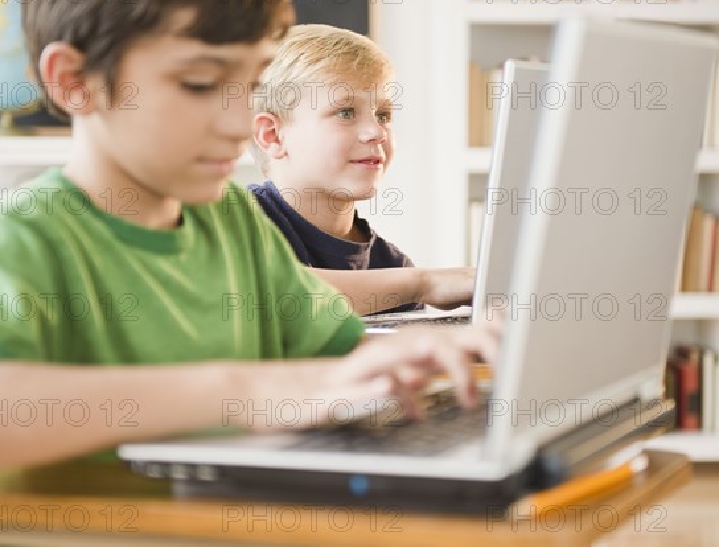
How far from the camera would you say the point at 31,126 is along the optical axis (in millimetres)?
3719

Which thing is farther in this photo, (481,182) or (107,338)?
(481,182)

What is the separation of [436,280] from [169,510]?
1.11m

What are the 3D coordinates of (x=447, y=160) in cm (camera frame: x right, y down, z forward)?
(26, -33, 365)

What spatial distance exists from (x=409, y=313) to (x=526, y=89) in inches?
21.9

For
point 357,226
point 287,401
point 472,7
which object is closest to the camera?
point 287,401

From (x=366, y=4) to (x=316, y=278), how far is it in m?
2.68

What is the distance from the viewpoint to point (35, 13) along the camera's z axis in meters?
1.04

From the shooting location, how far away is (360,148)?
83.9 inches

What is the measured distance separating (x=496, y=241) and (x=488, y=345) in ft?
1.88

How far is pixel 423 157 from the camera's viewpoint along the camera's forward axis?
12.7ft

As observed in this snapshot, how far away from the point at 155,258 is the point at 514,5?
109 inches

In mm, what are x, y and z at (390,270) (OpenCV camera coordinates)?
(47, -5, 1875)

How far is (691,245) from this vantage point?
12.2ft

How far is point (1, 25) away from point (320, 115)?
6.09 ft

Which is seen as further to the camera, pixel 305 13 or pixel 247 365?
pixel 305 13

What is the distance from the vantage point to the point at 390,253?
2.20 m

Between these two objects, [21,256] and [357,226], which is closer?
[21,256]

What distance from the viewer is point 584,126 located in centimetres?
76

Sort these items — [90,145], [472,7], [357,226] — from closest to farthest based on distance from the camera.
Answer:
[90,145] → [357,226] → [472,7]

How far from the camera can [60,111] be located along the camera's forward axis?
1.09 meters

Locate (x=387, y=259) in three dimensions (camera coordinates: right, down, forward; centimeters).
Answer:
(5, -2, 219)

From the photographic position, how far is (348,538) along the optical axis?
75 centimetres
